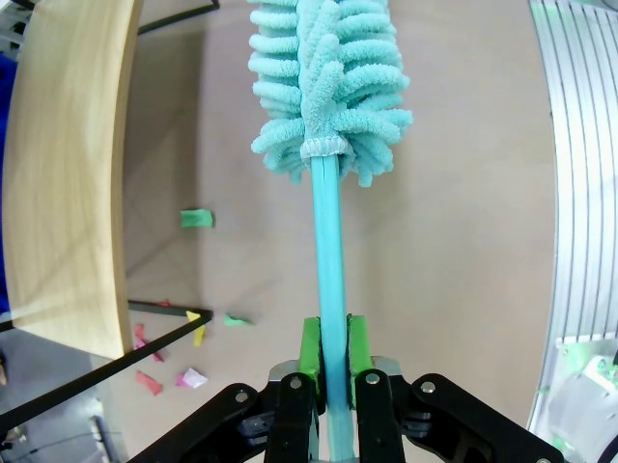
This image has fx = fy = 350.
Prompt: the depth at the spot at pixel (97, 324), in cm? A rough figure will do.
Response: It's roughly 25 cm from the lens.

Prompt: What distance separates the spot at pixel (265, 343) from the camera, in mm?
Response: Its depth is about 393 mm.

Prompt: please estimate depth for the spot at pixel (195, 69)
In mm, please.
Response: 393 mm or so.

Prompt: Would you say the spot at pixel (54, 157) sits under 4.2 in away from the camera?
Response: No

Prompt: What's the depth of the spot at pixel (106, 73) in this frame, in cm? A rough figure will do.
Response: I'd estimate 24 cm.

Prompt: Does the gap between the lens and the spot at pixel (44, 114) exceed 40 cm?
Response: No

